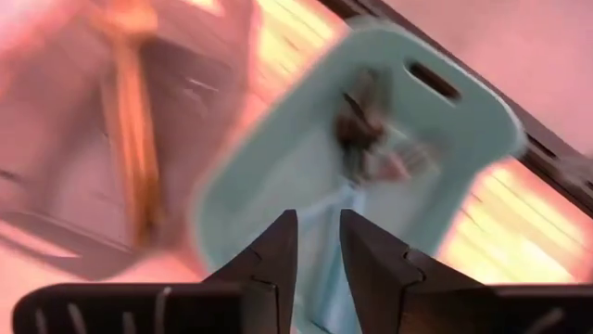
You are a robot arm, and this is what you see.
Q: Estimate the distance between the camera and the spot at <97, 56>. Report lengths in inches. Leave out the unit.
A: 10.2
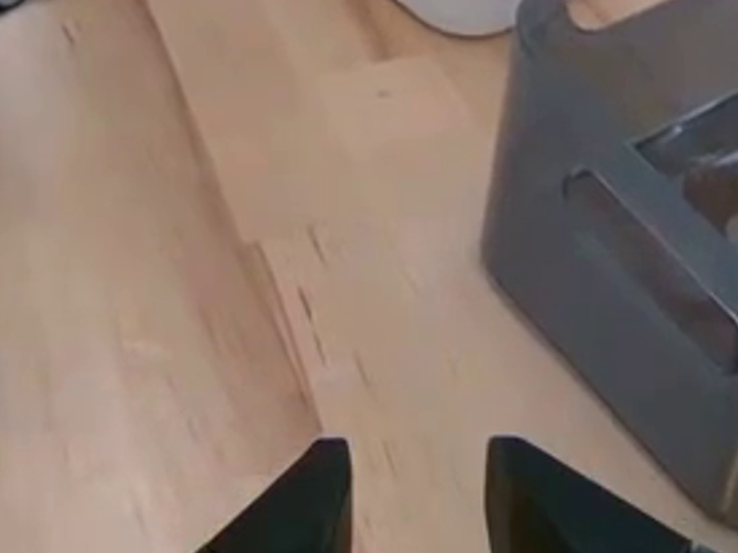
Q: Estimate the distance between the camera and the spot at <100, 506>. Report lengths in inches. Leave out the unit.
A: 8.4
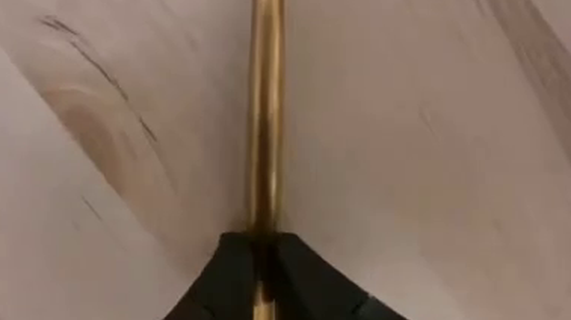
Q: Estimate the distance between the camera and the spot at <139, 218>. Report lengths in inches. Leave out the unit.
A: 4.1
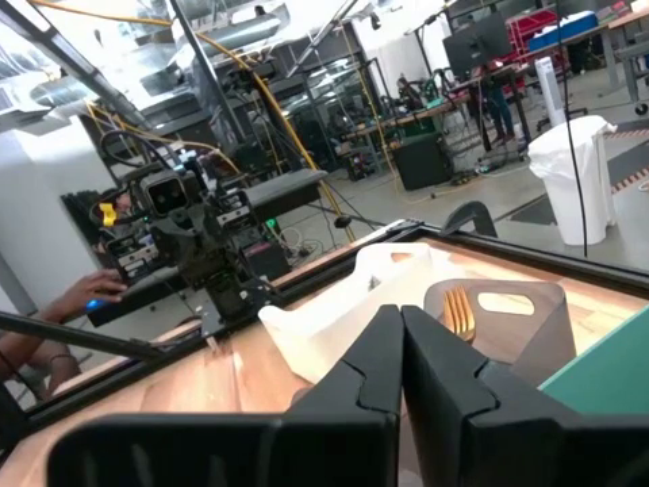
Q: Estimate the distance between the camera and the spot at <342, 338>. Report lengths in inches. Leave out the unit.
A: 17.6
